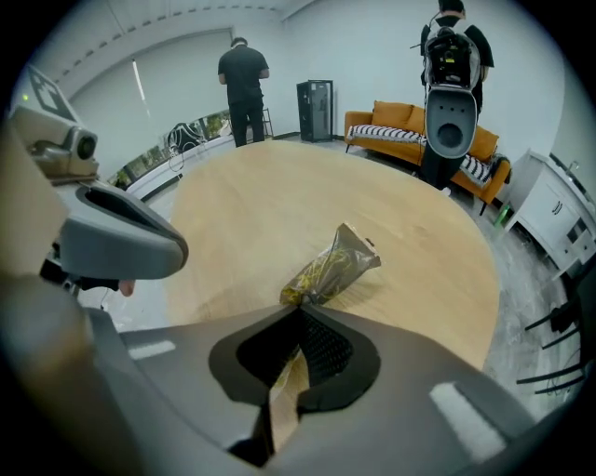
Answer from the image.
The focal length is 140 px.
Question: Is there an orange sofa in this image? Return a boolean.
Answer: true

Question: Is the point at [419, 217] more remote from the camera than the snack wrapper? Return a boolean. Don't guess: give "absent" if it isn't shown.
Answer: true

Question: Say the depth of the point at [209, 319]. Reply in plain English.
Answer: Close to 11.4 centimetres.

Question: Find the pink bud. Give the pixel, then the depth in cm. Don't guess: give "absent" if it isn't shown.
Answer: absent

